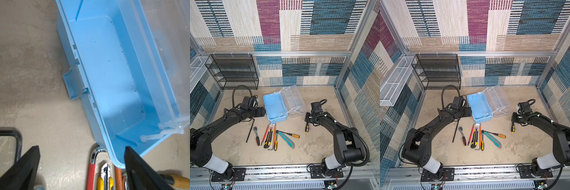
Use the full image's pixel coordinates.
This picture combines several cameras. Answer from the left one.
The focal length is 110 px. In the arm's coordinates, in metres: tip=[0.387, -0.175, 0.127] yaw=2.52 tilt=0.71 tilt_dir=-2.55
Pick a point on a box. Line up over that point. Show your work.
Box: pixel (108, 74)
Spot straight below the gripper: (63, 132)
Error right in the image ≈ 0.096 m
Error up in the image ≈ 0.113 m
Image right, in the arm's axes = (cos(yaw), sin(yaw)) = (cos(2.52), sin(2.52)) = (-0.813, 0.582)
Image up, in the arm's axes = (-sin(yaw), cos(yaw)) = (-0.582, -0.813)
Move = error right * image right + error up * image up = 0.096 * (-0.813, 0.582) + 0.113 * (-0.582, -0.813) = (-0.144, -0.036) m
Goal = tip + move = (0.387, -0.175) + (-0.144, -0.036) = (0.243, -0.211) m
Distance to move = sqrt((-0.144)^2 + (-0.036)^2) = 0.148 m
Lined up before the move (within 0.02 m)? 0.148 >= 0.02, so no
